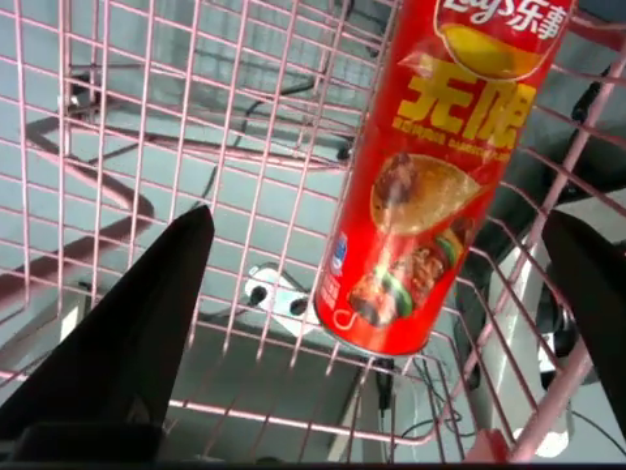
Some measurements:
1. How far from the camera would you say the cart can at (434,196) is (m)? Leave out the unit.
0.179
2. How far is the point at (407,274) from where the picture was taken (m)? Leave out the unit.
0.194
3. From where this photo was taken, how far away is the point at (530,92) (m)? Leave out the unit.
0.163
